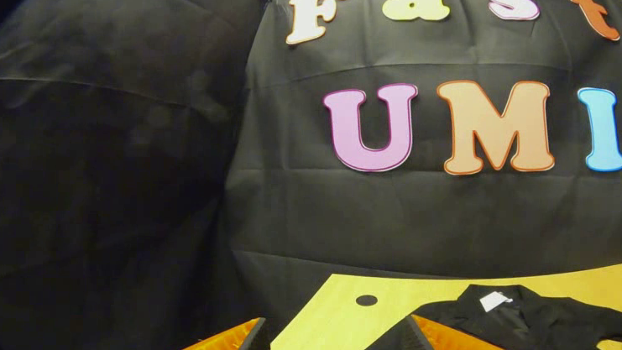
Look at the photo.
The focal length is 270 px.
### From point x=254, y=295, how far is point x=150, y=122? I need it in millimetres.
792 millimetres or so.

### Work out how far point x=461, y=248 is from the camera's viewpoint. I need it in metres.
Its depth is about 0.643 metres.

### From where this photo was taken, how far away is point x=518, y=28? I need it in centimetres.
52.7 centimetres from the camera.

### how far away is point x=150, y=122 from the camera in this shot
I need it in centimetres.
Roughly 56.5 centimetres.

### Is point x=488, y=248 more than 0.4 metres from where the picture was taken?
yes

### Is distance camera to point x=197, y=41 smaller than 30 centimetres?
no

